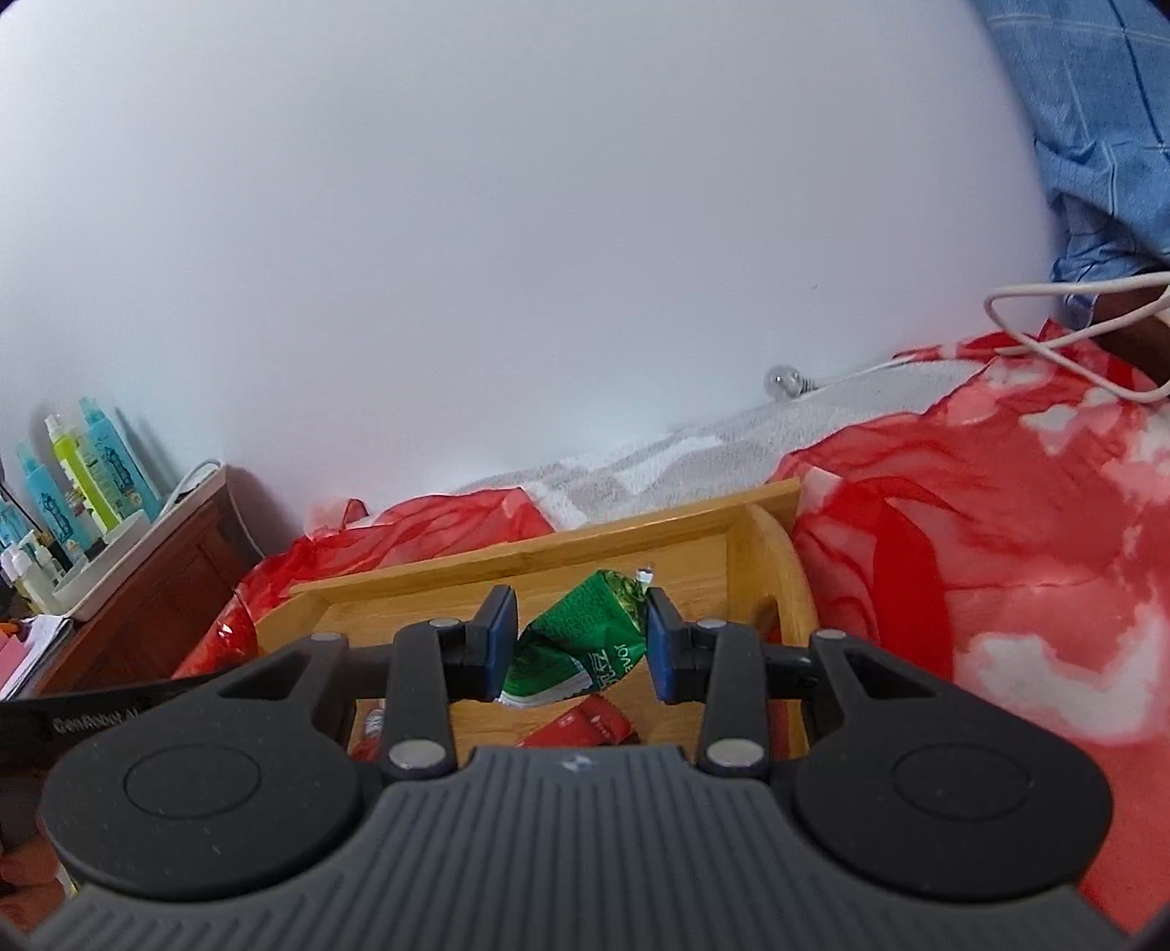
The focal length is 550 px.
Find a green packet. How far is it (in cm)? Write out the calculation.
Location: (586, 641)
Endpoints: (552, 607), (612, 684)
Size in the image = √((612 − 552)² + (684 − 607)²) = 98 px
Actual size ≈ 2.5 cm
Distance = focal length × actual size / size in the image = 550 × 2.5 / 98 = 14.0 cm
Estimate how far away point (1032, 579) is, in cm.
16.1
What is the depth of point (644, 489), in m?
0.37
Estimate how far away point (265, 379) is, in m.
0.54
